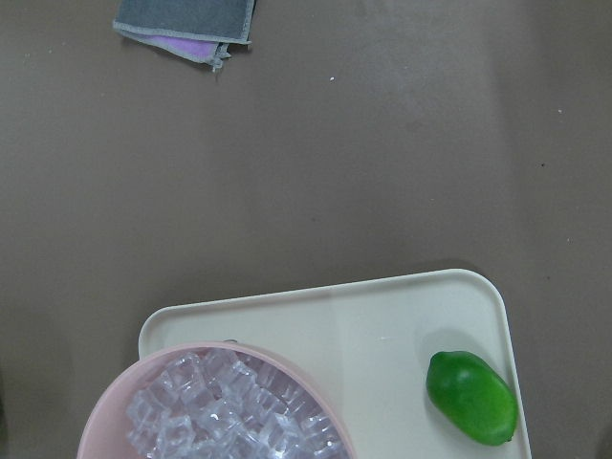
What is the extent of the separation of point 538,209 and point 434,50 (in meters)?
0.154

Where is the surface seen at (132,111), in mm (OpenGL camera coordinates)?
(-167, 111, -422)

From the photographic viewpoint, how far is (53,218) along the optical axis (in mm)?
435

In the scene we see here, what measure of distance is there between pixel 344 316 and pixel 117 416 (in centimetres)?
18.7

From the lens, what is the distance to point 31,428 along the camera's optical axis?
42.7 centimetres

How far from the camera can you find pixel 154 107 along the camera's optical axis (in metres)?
0.417

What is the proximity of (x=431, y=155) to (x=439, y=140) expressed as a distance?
0.045ft

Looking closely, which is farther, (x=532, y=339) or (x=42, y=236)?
(x=42, y=236)

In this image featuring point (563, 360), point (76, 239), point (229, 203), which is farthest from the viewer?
point (76, 239)

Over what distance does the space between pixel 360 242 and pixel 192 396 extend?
0.577ft

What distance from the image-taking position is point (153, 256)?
16.13 inches

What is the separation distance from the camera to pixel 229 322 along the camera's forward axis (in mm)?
389

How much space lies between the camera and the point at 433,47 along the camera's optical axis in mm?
365

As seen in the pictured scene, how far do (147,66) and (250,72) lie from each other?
0.104 meters

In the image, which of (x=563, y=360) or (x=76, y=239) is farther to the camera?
(x=76, y=239)

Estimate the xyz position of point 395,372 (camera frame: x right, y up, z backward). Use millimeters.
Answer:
(71, -116, -356)

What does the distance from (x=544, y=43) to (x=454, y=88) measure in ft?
0.247

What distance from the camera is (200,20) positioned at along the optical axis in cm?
40.3

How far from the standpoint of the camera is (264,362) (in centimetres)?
31.3

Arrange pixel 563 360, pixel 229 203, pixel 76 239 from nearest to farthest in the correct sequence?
pixel 563 360 → pixel 229 203 → pixel 76 239

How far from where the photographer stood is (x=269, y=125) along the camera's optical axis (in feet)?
1.288

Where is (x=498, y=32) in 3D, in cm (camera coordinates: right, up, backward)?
(15.4, 15.7, -35.5)

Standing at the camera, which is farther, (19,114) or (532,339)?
(19,114)
